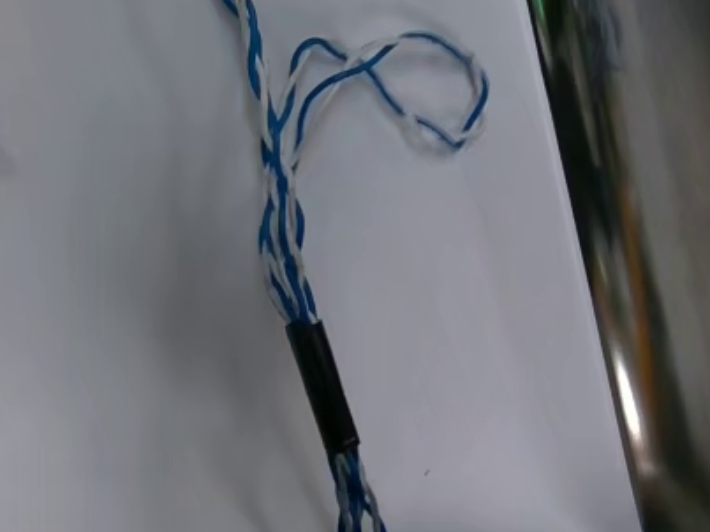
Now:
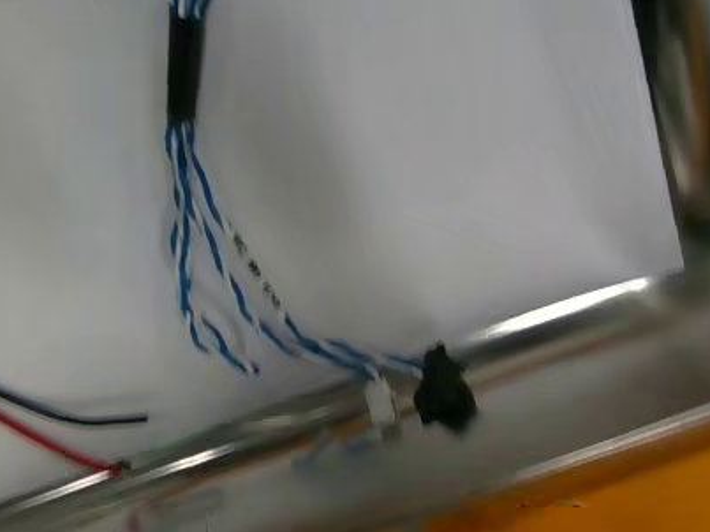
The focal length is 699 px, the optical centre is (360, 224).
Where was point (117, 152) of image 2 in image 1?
[87, 429]
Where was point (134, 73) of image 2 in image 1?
[114, 356]
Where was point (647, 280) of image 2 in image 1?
out of view
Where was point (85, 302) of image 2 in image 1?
out of view
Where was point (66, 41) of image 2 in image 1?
[48, 326]
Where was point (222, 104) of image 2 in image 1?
[199, 386]
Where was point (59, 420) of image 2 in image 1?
out of view
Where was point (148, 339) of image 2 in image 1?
out of view
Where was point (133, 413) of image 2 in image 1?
out of view
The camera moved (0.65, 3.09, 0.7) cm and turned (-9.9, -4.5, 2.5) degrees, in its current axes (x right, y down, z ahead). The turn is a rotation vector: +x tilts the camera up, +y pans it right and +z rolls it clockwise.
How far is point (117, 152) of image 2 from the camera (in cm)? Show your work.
Match in image 1: (87, 429)
Lens distortion: small
Corrected for the turn = (87, 429) rotated by (9.9, 4.5, -2.5) degrees = (163, 309)
Shift in y = 309 - 152 = 157 px
Pixels from centre = 309 - 224 = 85 px
Depth = (focal length * move down - pixels from centre * move ahead) / shift = (699 * 3.09 - 85 * 0.7) / 157 = (2159.91 - 59.5) / 157 = 2100.41 / 157 = 13.4 cm
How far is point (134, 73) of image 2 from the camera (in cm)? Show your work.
Match in image 1: (114, 356)
Lens distortion: small
Corrected for the turn = (114, 356) rotated by (9.9, 4.5, -2.5) degrees = (181, 241)
Shift in y = 241 - 73 = 168 px
Pixels from centre = 241 - 224 = 17 px
Depth = (focal length * move down - pixels from centre * move ahead) / shift = (699 * 3.09 - 17 * 0.7) / 168 = (2159.91 - 11.9) / 168 = 2148.01 / 168 = 12.8 cm
